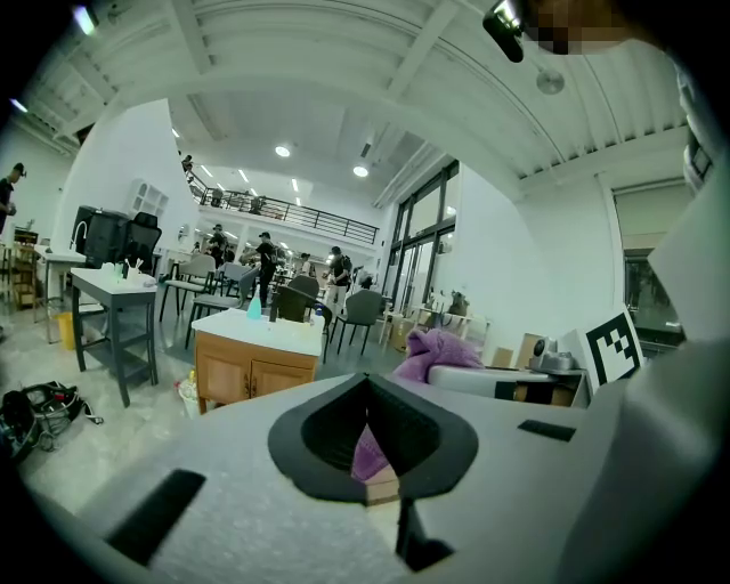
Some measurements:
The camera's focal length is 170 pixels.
The distance between the lens and the surface at x=368, y=291 is 6.3 ft.
Straight-line distance, the surface at x=307, y=168 to the surface at x=508, y=201: 19.7 ft.
In the real scene, the surface at x=368, y=291 and the surface at x=397, y=218 are separated by 17.3 ft, point to point.
From the camera's viewpoint, the closer of the surface at x=386, y=354 and the surface at x=307, y=168 is the surface at x=386, y=354.
The camera is separated from the surface at x=224, y=163 by 13.5 ft.
Seen from the camera, the surface at x=470, y=208 lies at a depth of 8.4 ft.
The direct distance between the surface at x=386, y=354 and the surface at x=224, y=163 works out to 24.4 ft.
The range from the camera to the surface at x=508, y=201 is 6.1 ft.
